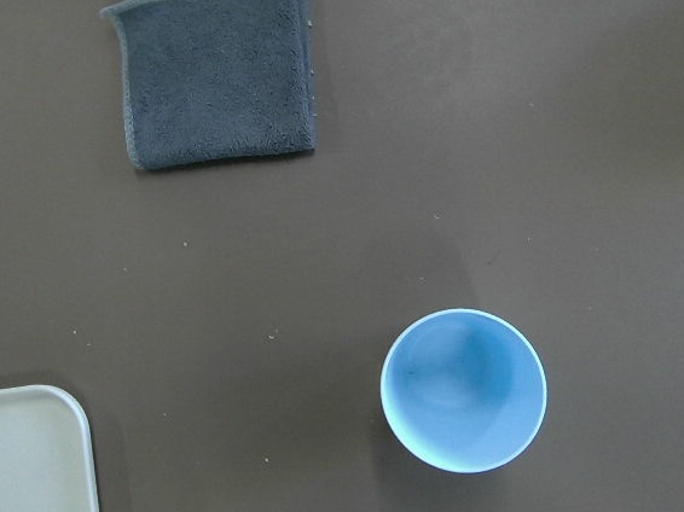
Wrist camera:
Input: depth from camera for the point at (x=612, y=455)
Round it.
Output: 33 centimeters.
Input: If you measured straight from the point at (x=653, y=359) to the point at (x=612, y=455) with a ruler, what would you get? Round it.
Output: 6 centimeters.
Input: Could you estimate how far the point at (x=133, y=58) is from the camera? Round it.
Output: 37 centimeters.
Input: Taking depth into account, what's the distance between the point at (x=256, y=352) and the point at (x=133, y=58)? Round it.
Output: 21 centimeters.
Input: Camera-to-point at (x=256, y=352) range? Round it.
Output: 36 centimeters.
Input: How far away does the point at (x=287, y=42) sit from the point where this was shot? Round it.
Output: 36 centimeters.
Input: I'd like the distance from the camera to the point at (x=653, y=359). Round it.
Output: 33 centimeters.
